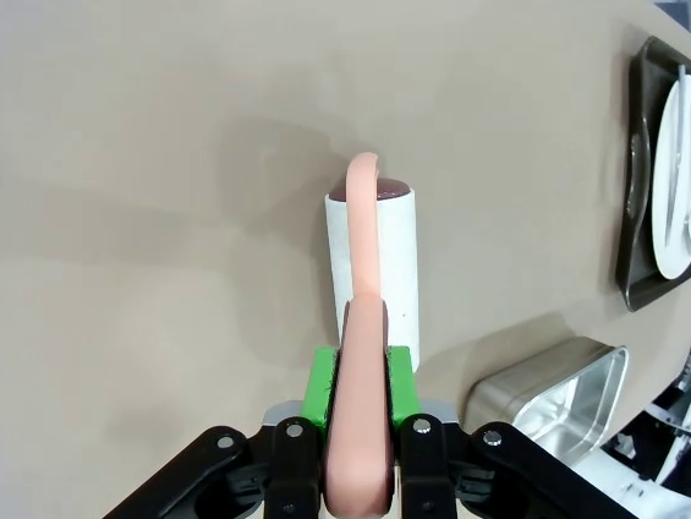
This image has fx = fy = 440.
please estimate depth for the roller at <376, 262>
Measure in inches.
6.7
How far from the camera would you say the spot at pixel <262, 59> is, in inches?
7.8
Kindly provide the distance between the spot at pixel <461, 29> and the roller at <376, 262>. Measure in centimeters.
17.3
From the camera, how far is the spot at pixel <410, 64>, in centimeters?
23.6
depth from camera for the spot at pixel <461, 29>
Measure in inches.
9.7
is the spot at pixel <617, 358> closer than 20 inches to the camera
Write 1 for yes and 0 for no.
1
